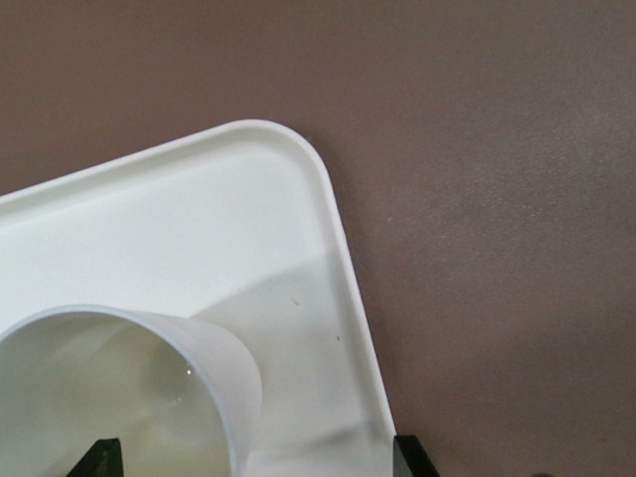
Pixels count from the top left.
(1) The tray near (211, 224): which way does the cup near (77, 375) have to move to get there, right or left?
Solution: right
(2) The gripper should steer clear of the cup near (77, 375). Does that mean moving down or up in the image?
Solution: down
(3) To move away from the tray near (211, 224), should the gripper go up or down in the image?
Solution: down
